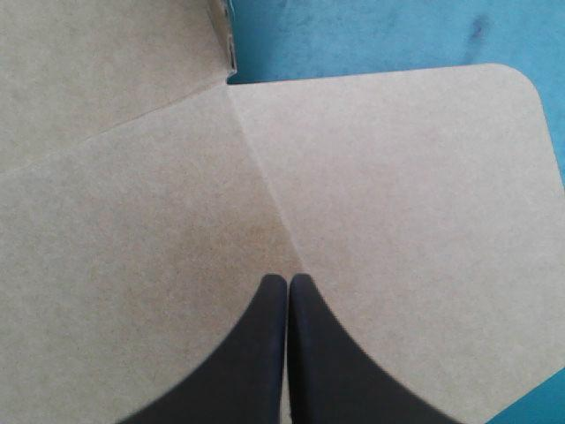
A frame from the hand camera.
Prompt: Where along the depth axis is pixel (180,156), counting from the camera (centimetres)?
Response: 16.9 centimetres

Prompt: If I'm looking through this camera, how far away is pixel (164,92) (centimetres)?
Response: 16.7 centimetres

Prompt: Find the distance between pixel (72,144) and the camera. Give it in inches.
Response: 6.7 inches

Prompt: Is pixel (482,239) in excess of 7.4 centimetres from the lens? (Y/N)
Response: Y

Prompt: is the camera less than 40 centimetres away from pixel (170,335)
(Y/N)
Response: Y

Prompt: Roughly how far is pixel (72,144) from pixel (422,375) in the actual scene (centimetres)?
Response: 16.9 centimetres

